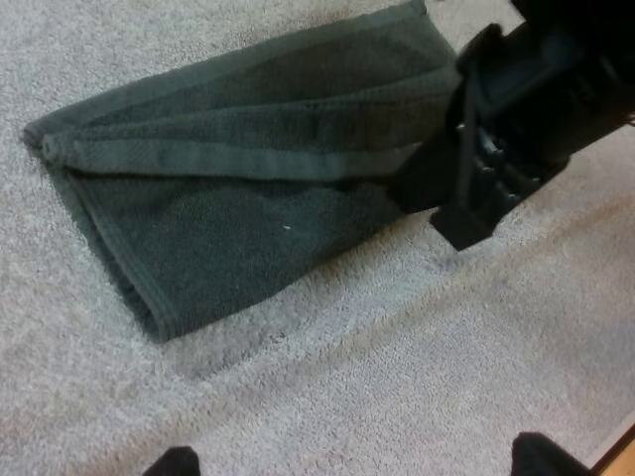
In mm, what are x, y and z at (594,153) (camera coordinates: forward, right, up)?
(459, 200, 72)

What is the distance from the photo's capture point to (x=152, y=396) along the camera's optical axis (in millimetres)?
263

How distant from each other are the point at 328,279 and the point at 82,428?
0.136 meters

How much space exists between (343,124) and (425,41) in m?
0.101

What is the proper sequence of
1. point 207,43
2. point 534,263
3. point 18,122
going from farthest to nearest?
point 534,263 > point 207,43 > point 18,122

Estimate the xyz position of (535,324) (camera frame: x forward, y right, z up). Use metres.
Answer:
(0.378, 0.128, -0.048)

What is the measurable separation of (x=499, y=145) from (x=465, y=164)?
1.6cm

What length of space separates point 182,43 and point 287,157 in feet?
0.265

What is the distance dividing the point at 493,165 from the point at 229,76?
0.154 meters

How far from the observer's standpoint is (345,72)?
366 millimetres

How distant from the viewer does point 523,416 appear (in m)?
0.351

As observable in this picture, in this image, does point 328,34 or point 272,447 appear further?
point 328,34

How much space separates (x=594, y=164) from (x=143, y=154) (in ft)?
1.085

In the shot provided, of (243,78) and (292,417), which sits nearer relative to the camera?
(292,417)

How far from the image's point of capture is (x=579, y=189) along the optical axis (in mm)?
438

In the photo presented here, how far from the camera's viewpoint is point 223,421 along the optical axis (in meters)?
0.273

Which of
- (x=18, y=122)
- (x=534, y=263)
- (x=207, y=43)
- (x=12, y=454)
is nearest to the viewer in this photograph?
(x=12, y=454)

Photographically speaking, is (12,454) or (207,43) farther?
(207,43)

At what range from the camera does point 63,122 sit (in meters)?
0.280

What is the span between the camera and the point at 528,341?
37.1 centimetres

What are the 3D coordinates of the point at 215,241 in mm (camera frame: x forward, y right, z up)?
(297, -56, 3)

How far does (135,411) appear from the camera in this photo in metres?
0.258

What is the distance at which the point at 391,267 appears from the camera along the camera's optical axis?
1.118ft
